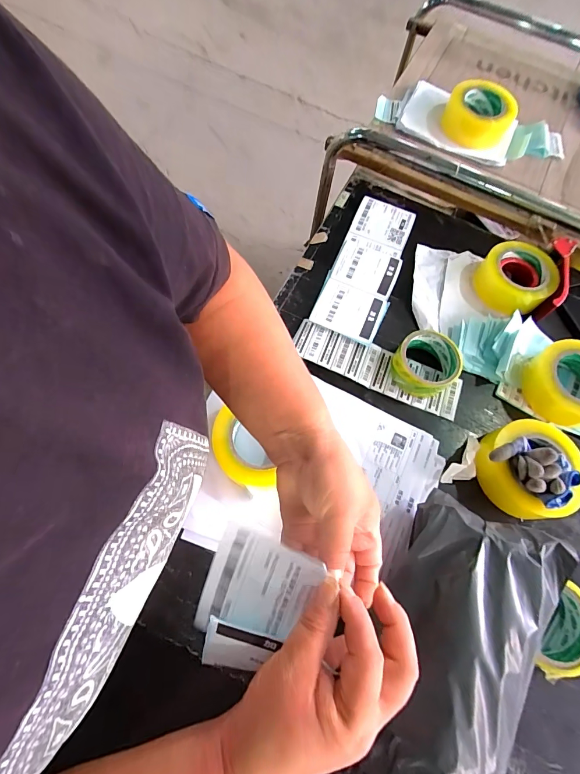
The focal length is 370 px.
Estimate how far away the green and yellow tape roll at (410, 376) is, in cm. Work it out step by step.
Endpoints: (391, 364), (462, 364)
True span: about 10.5 cm
Apparent span = 462 - 391 = 71 px
Depth = focal length * true span / apparent span = 370 * 10.5 / 71 = 54.7 cm
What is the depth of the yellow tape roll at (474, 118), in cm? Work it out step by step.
Endpoints: (441, 114), (518, 114)
True span: about 14.9 cm
Apparent span = 518 - 441 = 77 px
Depth = focal length * true span / apparent span = 370 * 14.9 / 77 = 71.6 cm
